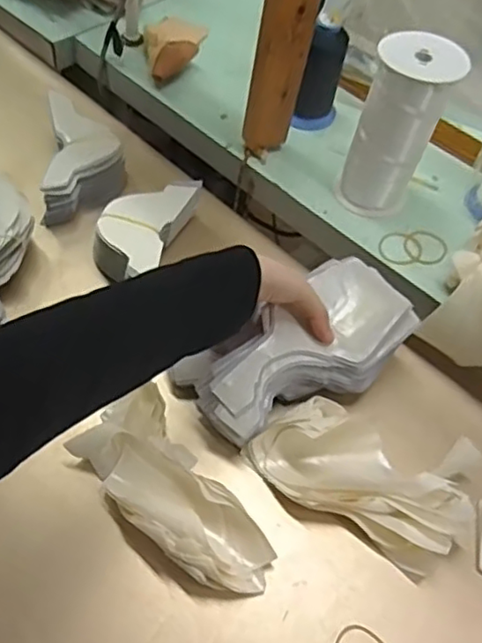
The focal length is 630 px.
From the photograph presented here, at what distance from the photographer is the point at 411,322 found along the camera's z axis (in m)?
0.566

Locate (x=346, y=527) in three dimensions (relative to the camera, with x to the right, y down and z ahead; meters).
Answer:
(0.084, 0.166, 0.505)

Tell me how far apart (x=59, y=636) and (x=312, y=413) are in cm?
25.8

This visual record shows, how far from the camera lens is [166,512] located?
0.459 meters

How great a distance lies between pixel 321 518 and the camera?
0.506 m

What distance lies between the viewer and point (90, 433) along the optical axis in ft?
1.630

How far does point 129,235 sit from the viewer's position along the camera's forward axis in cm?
60.6

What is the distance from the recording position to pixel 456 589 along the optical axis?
0.486 metres

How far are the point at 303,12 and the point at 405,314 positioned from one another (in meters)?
0.291

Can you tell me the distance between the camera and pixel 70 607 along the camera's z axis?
1.445 ft

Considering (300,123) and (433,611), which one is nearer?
(433,611)

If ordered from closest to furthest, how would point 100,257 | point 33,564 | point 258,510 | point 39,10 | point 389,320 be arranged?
point 33,564, point 258,510, point 389,320, point 100,257, point 39,10

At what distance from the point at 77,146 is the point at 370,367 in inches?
14.88

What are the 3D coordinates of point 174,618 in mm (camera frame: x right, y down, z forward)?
(-49, 219, 445)

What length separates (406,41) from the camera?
0.595 m

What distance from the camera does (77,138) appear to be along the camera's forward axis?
67.6 centimetres

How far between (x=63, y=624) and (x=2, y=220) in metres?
0.364

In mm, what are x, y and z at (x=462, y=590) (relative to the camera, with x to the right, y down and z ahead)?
(168, 206, 487)

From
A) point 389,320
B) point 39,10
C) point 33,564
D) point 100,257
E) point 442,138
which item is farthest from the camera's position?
point 39,10

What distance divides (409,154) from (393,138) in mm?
24

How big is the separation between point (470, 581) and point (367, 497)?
9.8 cm

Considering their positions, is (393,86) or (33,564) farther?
(393,86)

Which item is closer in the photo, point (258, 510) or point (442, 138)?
point (258, 510)
